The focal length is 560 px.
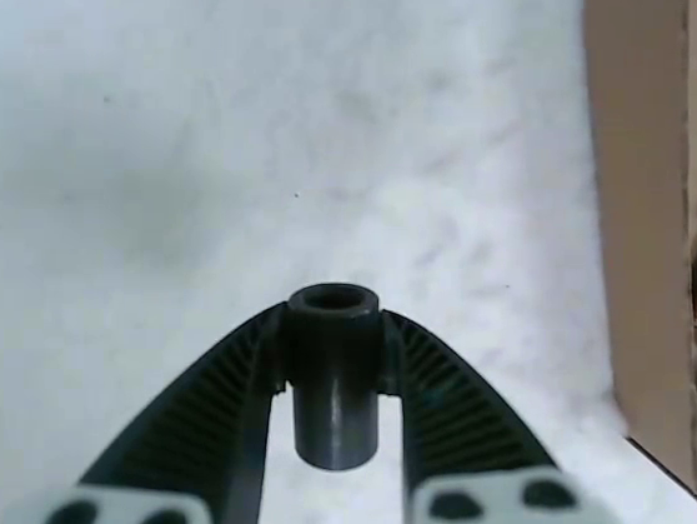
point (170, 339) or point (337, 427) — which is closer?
point (337, 427)

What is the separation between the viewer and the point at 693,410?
0.523ft

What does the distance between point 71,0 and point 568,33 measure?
0.144 meters

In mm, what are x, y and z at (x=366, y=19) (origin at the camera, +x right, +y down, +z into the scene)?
(5, -71, 163)

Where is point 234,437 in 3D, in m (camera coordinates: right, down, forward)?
(-0.019, 0.029, 0.094)

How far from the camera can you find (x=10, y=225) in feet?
0.518

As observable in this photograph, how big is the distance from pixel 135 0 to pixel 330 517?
0.168 meters

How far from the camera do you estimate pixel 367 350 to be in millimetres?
122

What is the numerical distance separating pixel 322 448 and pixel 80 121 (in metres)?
0.109

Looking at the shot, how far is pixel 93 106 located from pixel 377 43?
0.082 metres

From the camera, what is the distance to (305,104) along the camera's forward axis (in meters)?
0.164

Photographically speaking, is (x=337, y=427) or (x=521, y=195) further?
(x=521, y=195)

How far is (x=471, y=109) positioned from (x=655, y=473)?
0.149m

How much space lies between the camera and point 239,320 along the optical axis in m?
0.173

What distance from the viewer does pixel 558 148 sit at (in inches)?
7.04

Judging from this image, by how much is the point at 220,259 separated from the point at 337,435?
0.069 metres

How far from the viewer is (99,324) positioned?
167 millimetres

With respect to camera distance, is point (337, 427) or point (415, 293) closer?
point (337, 427)

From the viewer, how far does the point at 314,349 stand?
120 millimetres

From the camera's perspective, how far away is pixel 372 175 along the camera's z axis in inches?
6.73

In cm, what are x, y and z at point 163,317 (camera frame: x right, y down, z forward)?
(-5.5, 1.6, 16.9)
